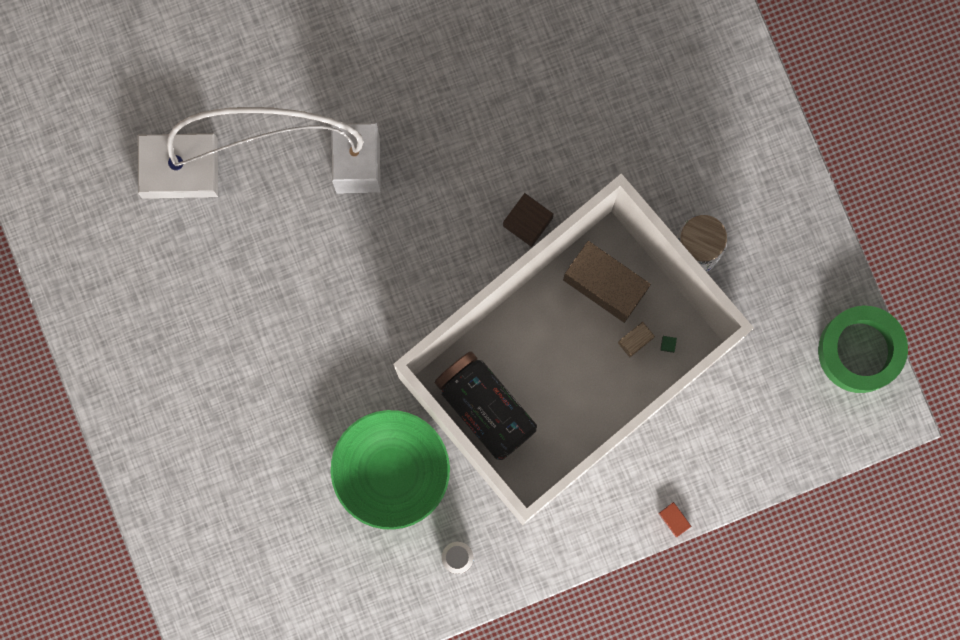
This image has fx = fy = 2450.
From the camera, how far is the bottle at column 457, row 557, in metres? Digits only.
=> 3.19
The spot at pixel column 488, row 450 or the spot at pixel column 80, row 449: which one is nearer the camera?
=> spot at pixel column 488, row 450
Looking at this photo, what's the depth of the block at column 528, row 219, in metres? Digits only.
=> 3.29
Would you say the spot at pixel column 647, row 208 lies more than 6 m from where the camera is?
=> no
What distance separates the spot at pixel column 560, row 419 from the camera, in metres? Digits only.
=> 3.31
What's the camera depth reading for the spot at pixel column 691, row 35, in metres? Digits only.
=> 3.37
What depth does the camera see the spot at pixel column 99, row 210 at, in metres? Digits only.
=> 3.35
